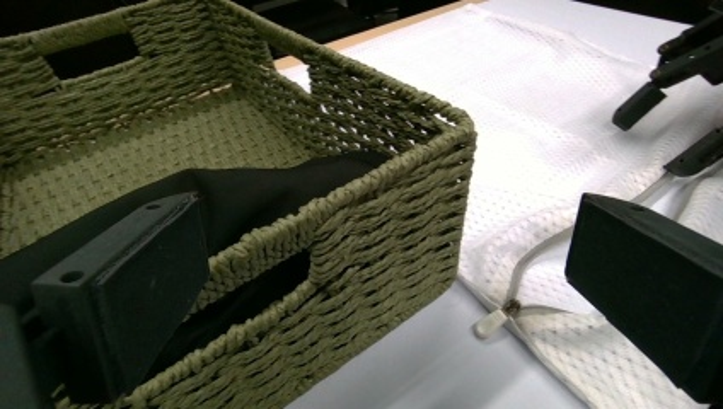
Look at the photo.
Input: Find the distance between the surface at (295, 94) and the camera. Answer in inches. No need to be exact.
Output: I'd say 12 in.
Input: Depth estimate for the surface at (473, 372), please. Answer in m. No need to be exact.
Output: Maybe 0.20 m.
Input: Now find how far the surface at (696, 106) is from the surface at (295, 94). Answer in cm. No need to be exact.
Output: 38 cm or so.
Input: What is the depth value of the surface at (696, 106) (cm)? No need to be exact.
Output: About 35 cm from the camera.
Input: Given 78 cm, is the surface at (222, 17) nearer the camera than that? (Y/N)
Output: Y
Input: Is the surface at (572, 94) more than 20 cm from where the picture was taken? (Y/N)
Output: Y
